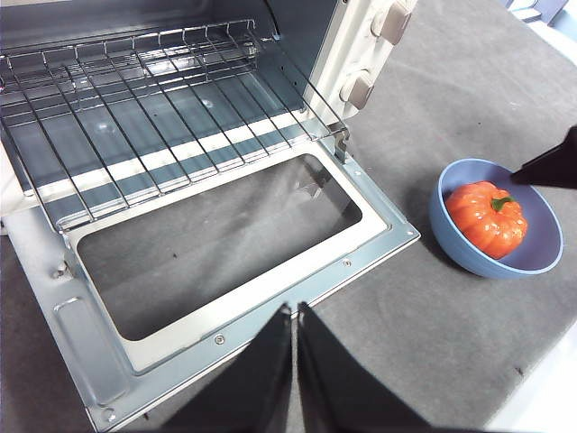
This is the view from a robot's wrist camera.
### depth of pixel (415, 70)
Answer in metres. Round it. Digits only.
0.60

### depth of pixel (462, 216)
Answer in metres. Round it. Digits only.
0.40

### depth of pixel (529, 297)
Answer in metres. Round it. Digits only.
0.43

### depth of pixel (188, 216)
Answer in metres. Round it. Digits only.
0.37

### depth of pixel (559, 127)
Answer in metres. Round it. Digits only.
0.63

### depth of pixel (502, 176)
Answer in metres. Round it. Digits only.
0.45

